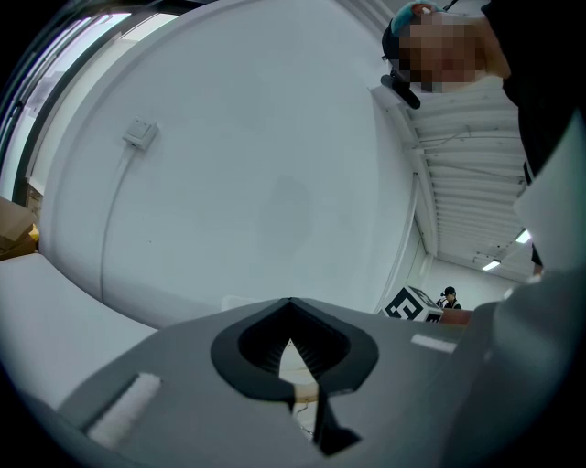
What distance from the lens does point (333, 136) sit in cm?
57.8

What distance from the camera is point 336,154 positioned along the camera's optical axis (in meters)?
0.599

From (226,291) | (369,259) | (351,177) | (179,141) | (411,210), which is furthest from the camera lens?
(411,210)

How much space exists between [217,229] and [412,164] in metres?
1.963

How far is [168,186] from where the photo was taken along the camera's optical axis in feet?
1.030

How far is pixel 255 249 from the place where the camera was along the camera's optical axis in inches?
18.84

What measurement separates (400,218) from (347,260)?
34.79 inches

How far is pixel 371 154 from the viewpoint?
0.749m

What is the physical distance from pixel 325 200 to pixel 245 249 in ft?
1.308

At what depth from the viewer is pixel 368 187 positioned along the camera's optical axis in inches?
30.22

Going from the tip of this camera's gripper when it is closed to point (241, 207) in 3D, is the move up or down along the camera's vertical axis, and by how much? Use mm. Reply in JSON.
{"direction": "up", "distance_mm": 133}

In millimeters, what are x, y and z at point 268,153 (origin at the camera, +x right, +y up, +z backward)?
(-81, 281, -447)

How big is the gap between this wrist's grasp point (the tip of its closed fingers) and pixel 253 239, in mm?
388

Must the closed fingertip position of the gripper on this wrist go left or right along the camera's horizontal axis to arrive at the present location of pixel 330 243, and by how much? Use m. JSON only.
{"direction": "right", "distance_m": 0.180}

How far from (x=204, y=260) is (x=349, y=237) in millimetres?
687

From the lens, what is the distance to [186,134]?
1.007 feet

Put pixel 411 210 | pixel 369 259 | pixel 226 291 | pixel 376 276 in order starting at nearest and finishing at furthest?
pixel 226 291, pixel 369 259, pixel 376 276, pixel 411 210

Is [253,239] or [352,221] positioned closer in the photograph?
[253,239]

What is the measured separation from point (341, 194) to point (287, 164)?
1.019ft

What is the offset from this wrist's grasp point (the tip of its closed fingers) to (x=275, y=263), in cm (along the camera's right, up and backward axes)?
(-7.2, -6.9, -41.6)

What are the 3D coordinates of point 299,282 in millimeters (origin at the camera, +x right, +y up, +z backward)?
(37, -231, -604)

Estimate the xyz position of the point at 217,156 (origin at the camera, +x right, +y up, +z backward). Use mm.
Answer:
(-231, 236, -369)

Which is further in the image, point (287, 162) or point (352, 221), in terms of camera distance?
point (352, 221)

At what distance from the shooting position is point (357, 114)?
2.119 ft

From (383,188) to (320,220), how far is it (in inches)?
25.39

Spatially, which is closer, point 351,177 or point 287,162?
point 287,162

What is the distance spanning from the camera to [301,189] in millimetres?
535
